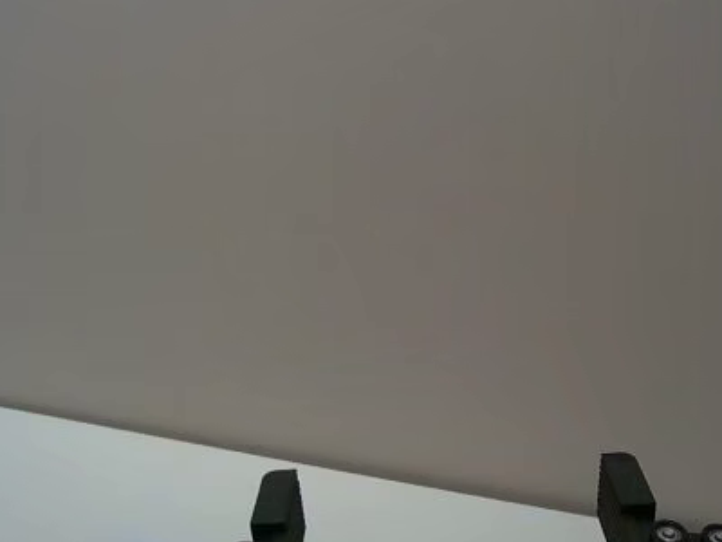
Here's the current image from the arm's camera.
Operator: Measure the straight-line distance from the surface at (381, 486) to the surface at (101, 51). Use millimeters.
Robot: Approx. 337 millimeters.
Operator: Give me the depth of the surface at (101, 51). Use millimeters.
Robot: Approx. 463 millimeters.
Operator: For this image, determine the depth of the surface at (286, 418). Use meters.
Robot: Approx. 0.521 meters.
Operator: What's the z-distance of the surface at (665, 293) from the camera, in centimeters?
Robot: Approx. 38.8 centimeters.
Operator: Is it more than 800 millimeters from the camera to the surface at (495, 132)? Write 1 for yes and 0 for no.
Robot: 0
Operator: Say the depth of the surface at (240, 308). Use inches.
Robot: Approx. 19.6 inches.
